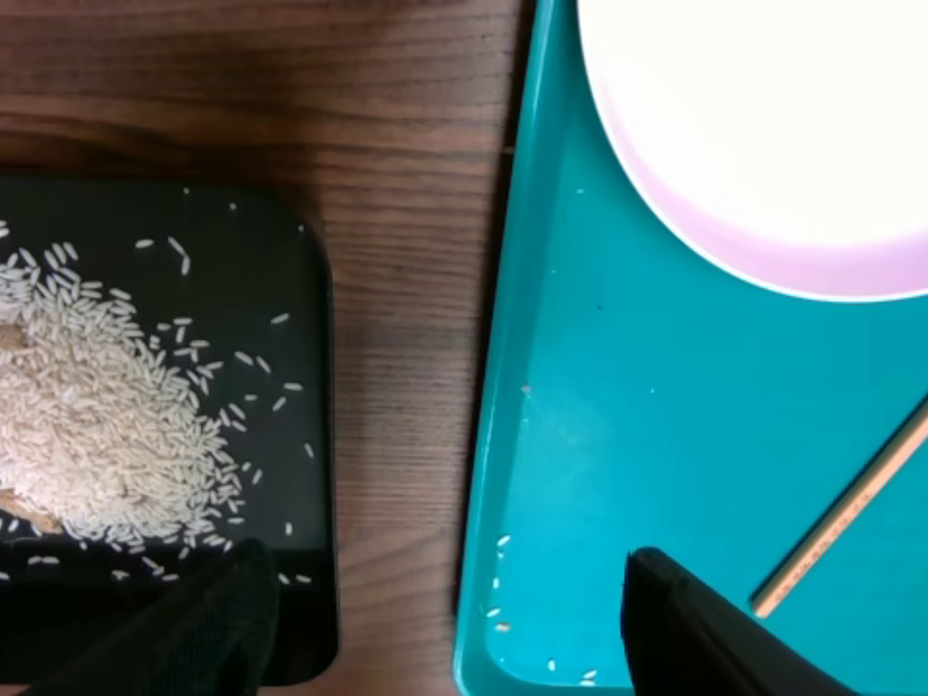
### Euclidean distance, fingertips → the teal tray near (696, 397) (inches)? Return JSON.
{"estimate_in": 6.4}

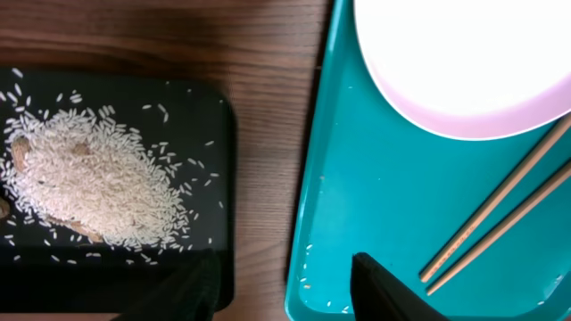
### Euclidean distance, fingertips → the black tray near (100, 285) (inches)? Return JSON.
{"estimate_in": 9.0}

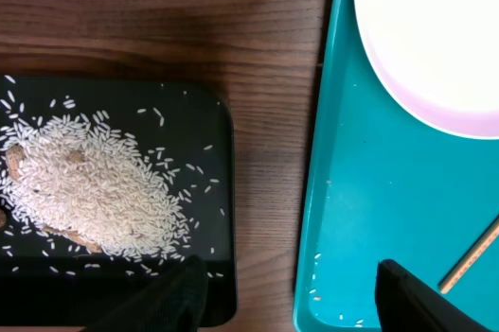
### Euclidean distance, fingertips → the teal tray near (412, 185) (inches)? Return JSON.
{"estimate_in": 6.4}

